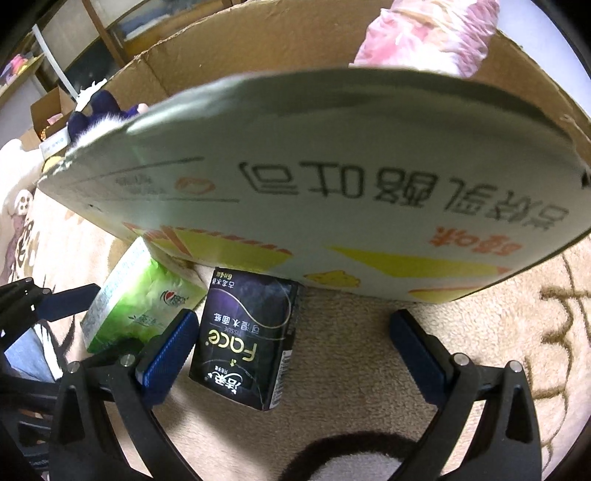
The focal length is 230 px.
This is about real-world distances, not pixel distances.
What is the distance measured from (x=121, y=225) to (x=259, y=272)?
2.86 inches

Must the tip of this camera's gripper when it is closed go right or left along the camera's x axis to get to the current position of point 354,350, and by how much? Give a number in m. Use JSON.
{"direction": "right", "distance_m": 0.029}

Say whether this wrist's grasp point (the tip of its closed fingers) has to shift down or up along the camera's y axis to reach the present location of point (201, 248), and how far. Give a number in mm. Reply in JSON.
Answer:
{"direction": "up", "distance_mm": 36}

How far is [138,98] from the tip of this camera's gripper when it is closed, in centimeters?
21.2

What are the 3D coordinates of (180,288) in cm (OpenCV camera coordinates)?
(-6.0, 2.3, 10.8)

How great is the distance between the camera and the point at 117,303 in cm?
8.2

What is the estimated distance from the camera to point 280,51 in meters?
0.115

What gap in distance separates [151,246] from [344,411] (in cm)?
12.8

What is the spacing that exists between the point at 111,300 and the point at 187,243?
5.5 cm

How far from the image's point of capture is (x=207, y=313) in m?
0.102

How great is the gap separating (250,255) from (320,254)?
0.028 m

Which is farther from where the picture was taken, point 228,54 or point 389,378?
point 228,54

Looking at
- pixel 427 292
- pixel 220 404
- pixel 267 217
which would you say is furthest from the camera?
pixel 220 404

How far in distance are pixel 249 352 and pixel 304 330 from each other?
0.107ft

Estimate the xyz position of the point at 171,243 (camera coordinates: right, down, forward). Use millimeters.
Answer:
(-55, -1, 92)

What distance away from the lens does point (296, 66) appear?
0.411ft

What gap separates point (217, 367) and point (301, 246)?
2.98 inches

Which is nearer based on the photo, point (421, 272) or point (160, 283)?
point (421, 272)

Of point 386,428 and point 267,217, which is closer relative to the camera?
point 267,217

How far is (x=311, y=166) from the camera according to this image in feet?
0.094

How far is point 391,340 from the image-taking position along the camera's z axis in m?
0.099

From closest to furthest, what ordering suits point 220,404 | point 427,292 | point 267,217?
point 267,217
point 427,292
point 220,404

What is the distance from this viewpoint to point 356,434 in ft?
0.278

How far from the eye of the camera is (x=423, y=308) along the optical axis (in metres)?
0.102

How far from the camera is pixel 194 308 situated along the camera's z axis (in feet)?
0.423

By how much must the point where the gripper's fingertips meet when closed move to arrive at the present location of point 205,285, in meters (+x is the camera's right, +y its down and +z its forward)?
(-0.056, -0.012, 0.003)

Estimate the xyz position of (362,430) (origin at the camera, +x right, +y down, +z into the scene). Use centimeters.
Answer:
(3.5, 9.5, 8.5)
